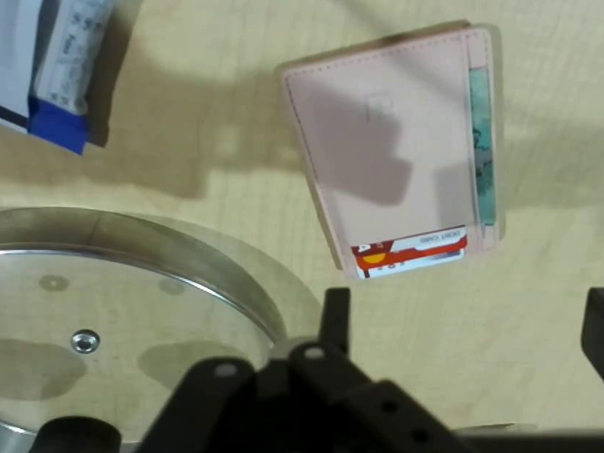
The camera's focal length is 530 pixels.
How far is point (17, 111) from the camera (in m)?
0.192
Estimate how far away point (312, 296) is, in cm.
29.1
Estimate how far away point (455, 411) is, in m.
0.382
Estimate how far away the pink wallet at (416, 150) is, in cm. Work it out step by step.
Real span ~ 8.4 cm
Endpoints: (308, 175), (495, 132)
Span in pixels = sqrt((495 - 308)**2 + (175 - 132)**2) = 192 px
Distance from the camera = focal length * real span / span in pixels = 530 * 8.4 / 192 = 23.2 cm
